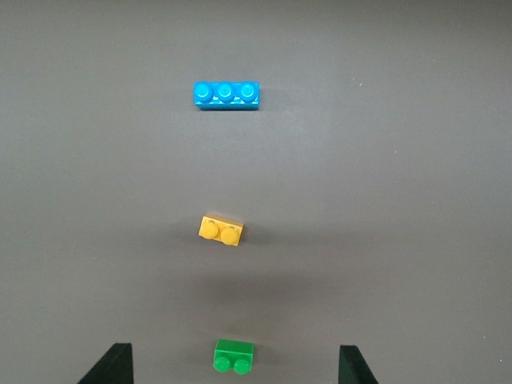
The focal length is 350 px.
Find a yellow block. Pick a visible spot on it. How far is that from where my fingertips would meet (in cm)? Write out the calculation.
Where the fingertips would meet: at (237, 352), depth: about 16.4 cm
Yellow block: at (219, 229), depth: about 53.4 cm
Ahead = object depth - fingertip depth = 53.4 - 16.4 = 37.0 cm
Right of the fingertips: about -5.1 cm
Down from the fingertips: about -4.8 cm
Straight-line distance = sqrt(ahead^2 + right^2 + down^2) = sqrt(37.0^2 + (-5.1)^2 + (-4.8)^2) = 37.7 cm
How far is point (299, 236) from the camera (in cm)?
57.6
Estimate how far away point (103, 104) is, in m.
0.545
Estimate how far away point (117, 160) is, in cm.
55.8
